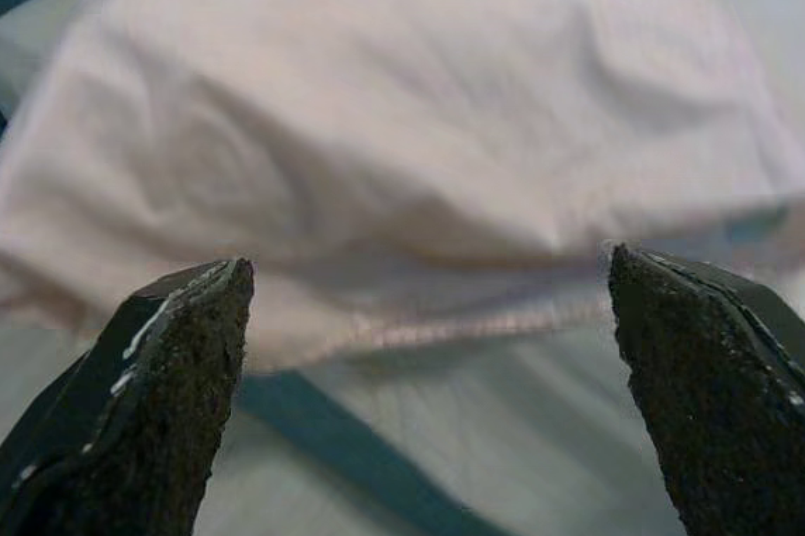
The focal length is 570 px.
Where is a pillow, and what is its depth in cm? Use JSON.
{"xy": [407, 100], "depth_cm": 23.3}
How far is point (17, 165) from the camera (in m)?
0.224
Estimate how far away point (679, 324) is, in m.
0.082
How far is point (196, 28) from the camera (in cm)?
22.7
